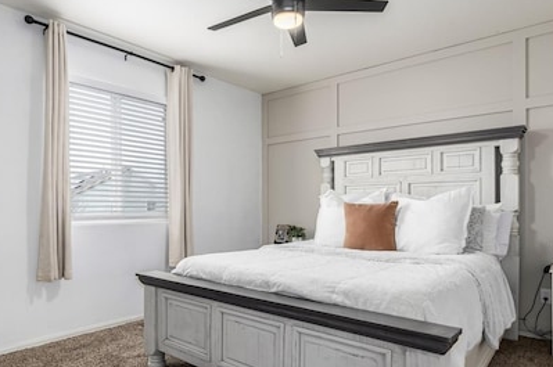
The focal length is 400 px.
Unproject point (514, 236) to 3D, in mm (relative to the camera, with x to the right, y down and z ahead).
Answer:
(1865, 425, 3301)

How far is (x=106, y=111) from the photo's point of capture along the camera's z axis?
11.5ft

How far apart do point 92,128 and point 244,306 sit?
231cm

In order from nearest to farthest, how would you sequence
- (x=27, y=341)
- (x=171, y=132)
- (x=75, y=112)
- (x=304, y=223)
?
(x=27, y=341)
(x=75, y=112)
(x=171, y=132)
(x=304, y=223)

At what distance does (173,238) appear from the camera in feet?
12.5

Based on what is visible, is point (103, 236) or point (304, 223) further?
point (304, 223)

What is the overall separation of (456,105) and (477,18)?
0.76 meters

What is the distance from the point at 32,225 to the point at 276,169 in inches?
113

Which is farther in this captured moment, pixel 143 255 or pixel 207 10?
pixel 143 255

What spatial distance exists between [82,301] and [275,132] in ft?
9.69

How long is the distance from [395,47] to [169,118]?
7.24 ft

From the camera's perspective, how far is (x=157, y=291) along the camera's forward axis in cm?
243

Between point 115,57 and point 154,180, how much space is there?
1161mm

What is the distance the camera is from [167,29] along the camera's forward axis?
10.9 feet

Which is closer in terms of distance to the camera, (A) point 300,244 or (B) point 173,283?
(B) point 173,283

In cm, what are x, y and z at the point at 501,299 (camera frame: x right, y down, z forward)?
(144, 76, 267)

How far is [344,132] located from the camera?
4461 mm

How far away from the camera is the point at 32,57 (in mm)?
2974

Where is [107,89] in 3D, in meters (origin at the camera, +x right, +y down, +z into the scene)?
(-1.50, -0.82, 3.49)

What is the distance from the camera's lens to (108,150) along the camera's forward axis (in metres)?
3.50

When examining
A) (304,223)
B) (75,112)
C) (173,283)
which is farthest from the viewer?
(304,223)

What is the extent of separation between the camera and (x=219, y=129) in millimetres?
4543

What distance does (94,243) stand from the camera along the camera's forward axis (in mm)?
3286
